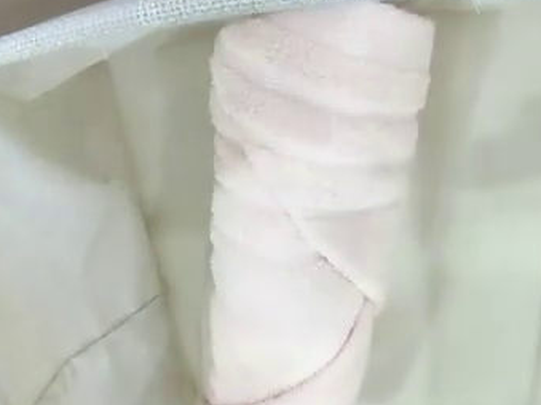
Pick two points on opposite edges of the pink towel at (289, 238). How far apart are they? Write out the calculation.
True size ≈ 7.1 cm
Endpoints: (210, 230), (396, 249)
Apparent size = √((396 − 210)² + (249 − 230)²) = 187 px
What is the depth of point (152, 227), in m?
0.279
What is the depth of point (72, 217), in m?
0.222
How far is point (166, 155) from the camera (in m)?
0.261
